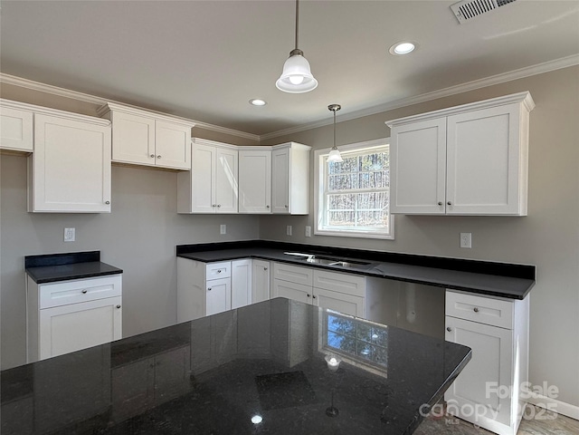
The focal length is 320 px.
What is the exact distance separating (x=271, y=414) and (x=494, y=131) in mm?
2340

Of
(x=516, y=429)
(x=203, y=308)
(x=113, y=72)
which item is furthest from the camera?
(x=203, y=308)

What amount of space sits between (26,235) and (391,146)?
3.15m

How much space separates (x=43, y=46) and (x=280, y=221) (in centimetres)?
284

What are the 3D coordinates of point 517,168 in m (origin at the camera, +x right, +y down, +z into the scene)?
(1.54, -0.33, 2.15)

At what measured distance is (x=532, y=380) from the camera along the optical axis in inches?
92.6

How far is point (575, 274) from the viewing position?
2.18 metres

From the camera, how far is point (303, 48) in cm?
207

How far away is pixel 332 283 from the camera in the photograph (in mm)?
2840

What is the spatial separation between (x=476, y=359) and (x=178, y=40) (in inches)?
109

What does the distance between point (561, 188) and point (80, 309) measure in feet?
11.9

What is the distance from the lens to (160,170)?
3.45m

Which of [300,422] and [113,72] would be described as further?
[113,72]

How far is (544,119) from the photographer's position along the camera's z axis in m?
2.30

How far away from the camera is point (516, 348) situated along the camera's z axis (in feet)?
6.45

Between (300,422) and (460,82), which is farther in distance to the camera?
(460,82)

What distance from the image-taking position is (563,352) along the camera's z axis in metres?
2.23

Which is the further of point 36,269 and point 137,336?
point 36,269

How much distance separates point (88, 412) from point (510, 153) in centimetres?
259

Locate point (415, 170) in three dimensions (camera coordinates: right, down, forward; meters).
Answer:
(1.03, -0.38, 2.60)

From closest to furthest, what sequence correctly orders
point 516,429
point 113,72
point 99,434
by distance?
point 99,434, point 516,429, point 113,72

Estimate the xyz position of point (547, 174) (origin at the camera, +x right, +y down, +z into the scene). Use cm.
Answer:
(185, -31, 228)

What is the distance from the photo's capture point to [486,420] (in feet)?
6.80
